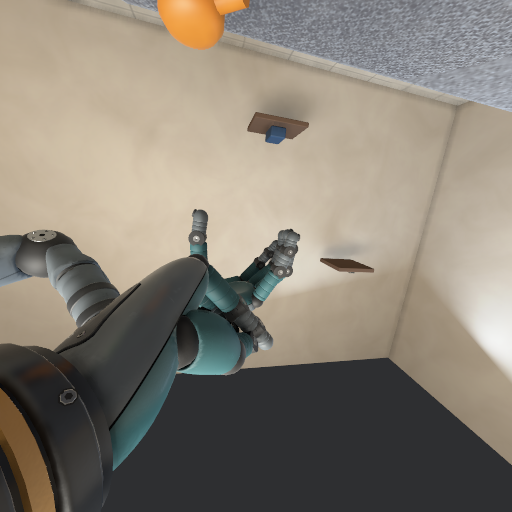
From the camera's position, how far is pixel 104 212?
1370mm

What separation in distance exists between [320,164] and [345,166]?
0.691 feet

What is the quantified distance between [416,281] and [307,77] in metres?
1.917

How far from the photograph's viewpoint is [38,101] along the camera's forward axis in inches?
46.22

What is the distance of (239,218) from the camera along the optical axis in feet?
5.119

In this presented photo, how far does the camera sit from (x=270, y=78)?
1.383m

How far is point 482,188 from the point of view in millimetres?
1527

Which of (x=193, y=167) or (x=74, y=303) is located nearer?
(x=74, y=303)

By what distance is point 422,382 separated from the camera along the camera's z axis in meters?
1.878

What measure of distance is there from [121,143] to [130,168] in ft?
0.477

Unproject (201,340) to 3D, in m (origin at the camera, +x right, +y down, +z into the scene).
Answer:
(-0.024, 0.037, 0.092)

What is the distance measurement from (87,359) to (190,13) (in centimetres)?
25.0

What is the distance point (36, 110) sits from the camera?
1181 millimetres

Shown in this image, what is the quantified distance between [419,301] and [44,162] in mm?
2978

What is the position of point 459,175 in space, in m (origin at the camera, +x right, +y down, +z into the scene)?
(1.602, -0.634, 1.671)

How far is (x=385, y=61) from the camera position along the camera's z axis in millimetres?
338

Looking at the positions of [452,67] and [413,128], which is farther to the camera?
[413,128]

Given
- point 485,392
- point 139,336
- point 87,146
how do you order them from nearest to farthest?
point 139,336, point 87,146, point 485,392

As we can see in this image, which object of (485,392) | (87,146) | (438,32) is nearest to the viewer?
(438,32)

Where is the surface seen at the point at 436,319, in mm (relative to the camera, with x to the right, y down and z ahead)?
(1521, 535, 1789)

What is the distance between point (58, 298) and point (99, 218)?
624 mm

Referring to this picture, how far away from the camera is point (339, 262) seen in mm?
1571
